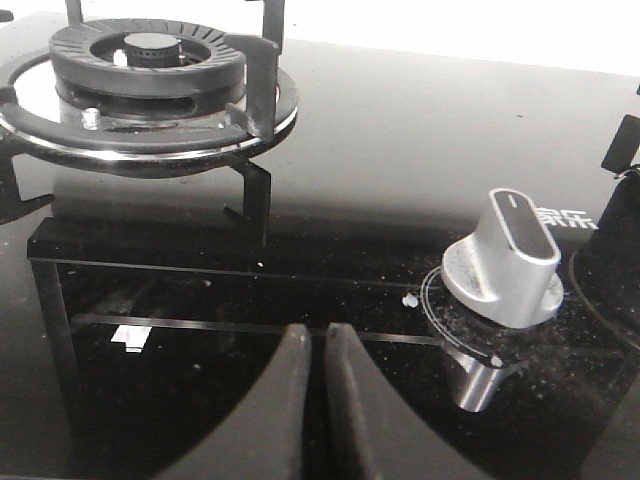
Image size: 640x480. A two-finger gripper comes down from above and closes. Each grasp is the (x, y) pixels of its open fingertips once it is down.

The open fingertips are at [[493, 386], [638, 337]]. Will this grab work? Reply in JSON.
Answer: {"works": false, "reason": "slips"}

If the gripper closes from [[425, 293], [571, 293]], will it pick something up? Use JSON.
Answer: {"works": true}

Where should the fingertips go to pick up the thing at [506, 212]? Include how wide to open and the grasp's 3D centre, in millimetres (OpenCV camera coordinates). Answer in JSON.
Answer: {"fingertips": [[411, 256], [589, 326]], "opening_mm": 66, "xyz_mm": [65, 26, 186]}

